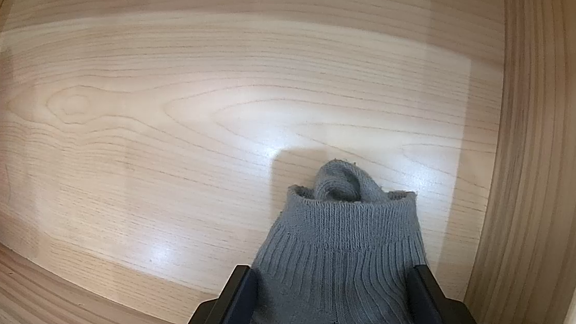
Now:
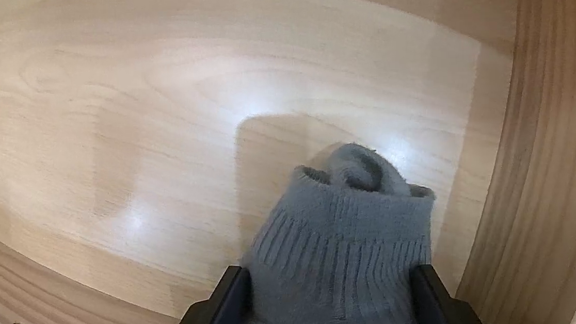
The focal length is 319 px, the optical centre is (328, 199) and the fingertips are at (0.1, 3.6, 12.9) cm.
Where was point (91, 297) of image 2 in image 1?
[114, 309]
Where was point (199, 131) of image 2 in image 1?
[216, 157]
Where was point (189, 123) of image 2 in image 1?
[206, 150]
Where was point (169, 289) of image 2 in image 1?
[190, 302]
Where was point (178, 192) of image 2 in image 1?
[198, 212]
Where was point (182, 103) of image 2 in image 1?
[200, 131]
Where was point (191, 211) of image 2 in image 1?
[210, 229]
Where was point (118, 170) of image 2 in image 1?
[142, 193]
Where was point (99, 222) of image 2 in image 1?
[125, 241]
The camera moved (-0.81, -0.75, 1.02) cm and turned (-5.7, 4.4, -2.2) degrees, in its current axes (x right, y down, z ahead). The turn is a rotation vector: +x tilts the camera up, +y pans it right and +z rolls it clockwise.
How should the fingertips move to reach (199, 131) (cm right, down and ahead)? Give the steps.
Same point in image 1: (216, 157)
Lens distortion: too large to triangulate
Depth by eye ≈ 13.7 cm
Right of the camera ≈ -6.0 cm
Down from the camera ≈ -3.2 cm
From the fingertips = (right, down, depth) − fingertips = (-6.0, -3.2, 13.7) − (0.1, 3.6, 12.9) = (-6.1, -6.8, 0.8) cm
Between the fingers? no
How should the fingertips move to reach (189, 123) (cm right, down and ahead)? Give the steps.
Same point in image 1: (206, 150)
Lens distortion: too large to triangulate
Depth by eye ≈ 13.6 cm
Right of the camera ≈ -6.5 cm
Down from the camera ≈ -3.5 cm
From the fingertips = (right, down, depth) − fingertips = (-6.5, -3.5, 13.6) − (0.1, 3.6, 12.9) = (-6.6, -7.1, 0.7) cm
Between the fingers? no
